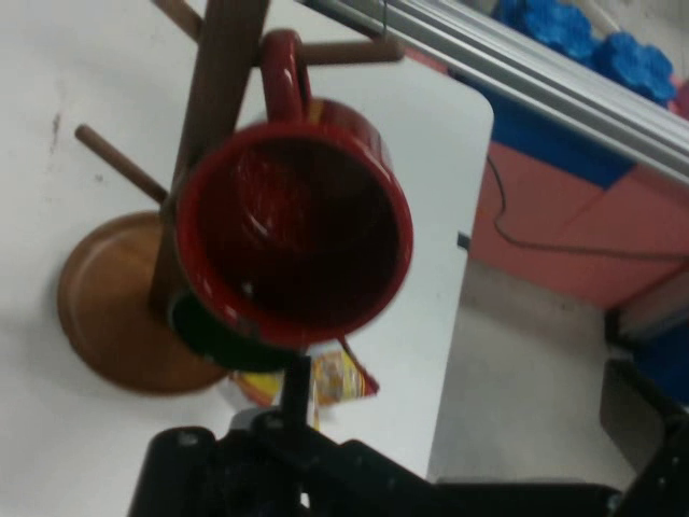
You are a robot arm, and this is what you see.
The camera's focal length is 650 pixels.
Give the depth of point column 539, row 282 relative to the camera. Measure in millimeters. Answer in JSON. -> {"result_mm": 1403}
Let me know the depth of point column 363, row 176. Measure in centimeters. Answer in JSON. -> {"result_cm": 33.7}
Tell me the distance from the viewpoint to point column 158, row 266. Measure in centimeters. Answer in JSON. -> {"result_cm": 43.0}
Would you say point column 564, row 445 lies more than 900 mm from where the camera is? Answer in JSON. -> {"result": true}
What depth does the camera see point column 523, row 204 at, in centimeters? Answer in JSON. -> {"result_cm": 121.7}
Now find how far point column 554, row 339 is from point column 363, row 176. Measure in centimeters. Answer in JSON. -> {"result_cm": 112.0}
